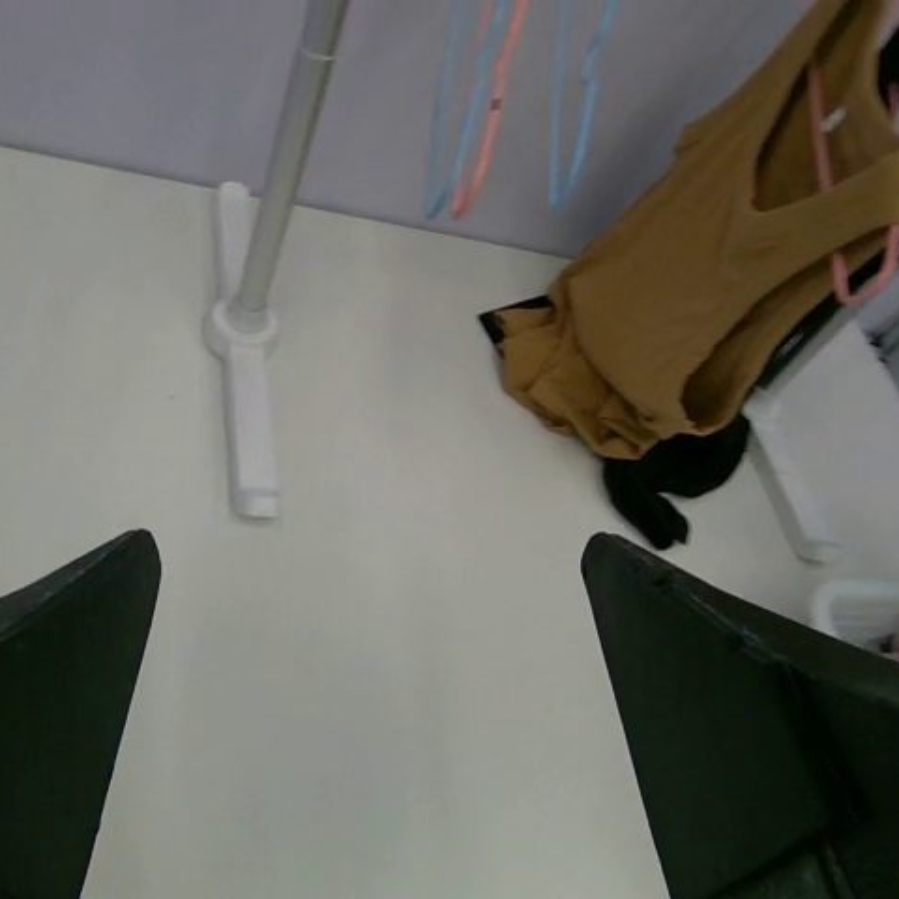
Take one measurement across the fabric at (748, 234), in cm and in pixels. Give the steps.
Actual span ≈ 33.6 cm
Edge pixels: (553, 428), (881, 103)
Span in the image = √((881 − 553)² + (428 − 103)²) = 462 px
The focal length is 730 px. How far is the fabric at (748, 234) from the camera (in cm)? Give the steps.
Distance = focal length × actual span ÷ span in the image = 730 × 33.6 ÷ 462 = 53.1 cm
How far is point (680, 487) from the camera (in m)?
0.663
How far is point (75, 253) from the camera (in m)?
0.634
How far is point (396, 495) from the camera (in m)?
0.586
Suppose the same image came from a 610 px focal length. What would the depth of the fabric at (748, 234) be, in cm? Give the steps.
Distance = focal length × actual span ÷ span in the image = 610 × 33.6 ÷ 462 = 44.4 cm
